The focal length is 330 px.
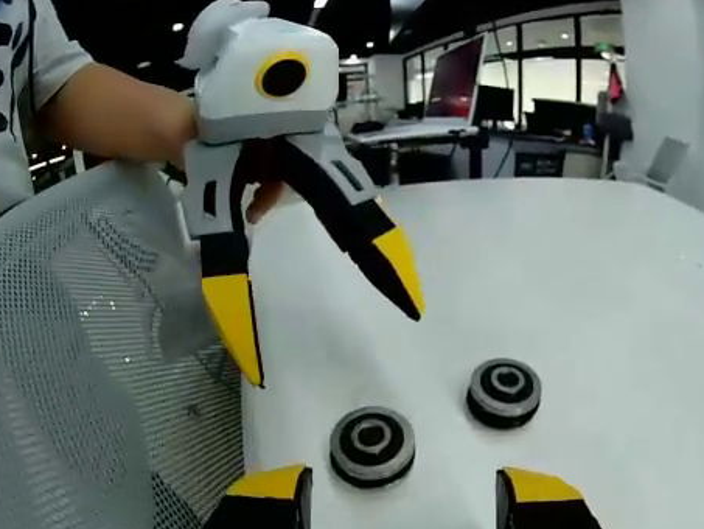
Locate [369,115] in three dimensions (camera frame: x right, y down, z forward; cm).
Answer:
(17.4, -210.1, 431.6)

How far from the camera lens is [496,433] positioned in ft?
0.490

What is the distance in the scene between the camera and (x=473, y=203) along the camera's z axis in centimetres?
52.9

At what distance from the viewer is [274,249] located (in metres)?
0.424

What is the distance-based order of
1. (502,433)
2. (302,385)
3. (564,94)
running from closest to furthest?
1. (502,433)
2. (302,385)
3. (564,94)

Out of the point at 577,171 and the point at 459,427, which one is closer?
the point at 459,427

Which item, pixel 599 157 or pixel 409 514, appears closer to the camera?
pixel 409 514

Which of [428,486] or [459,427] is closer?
[428,486]

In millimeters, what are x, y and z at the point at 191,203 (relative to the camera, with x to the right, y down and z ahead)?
(-81, -33, 151)

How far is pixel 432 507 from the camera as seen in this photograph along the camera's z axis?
11.8cm

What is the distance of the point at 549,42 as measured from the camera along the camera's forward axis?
2.681 meters

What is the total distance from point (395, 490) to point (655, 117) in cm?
252.1

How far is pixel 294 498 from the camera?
78 millimetres

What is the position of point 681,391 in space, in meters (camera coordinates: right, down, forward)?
(0.233, 0.083, 0.131)

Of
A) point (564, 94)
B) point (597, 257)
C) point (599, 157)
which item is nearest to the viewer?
point (597, 257)

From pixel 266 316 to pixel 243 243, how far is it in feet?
0.490

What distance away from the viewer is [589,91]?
238.2cm

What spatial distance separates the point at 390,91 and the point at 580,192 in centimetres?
477.6

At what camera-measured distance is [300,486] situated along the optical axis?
0.086 metres

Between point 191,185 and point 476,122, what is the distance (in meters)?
0.657

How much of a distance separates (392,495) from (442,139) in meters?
0.724

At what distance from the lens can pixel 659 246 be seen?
34.6 centimetres

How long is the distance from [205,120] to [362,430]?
17.3 cm
